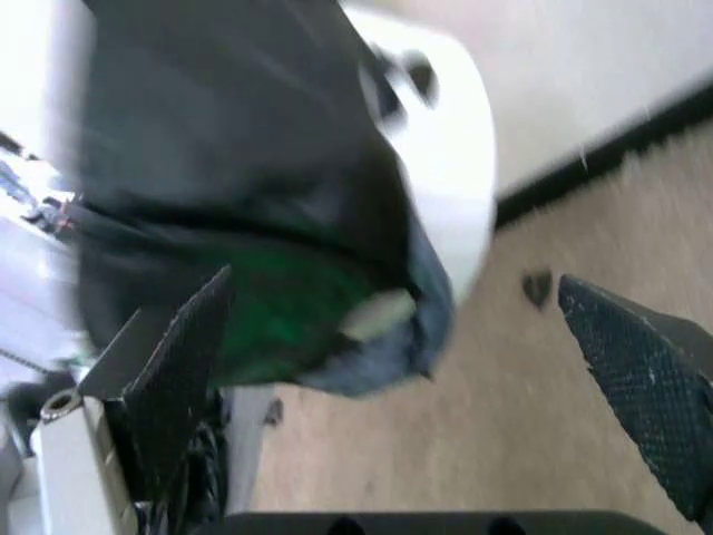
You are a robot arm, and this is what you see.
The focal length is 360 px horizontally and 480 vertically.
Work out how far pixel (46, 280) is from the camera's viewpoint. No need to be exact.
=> 117 cm
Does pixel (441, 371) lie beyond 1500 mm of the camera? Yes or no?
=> no
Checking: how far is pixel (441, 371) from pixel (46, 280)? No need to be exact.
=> 129 cm
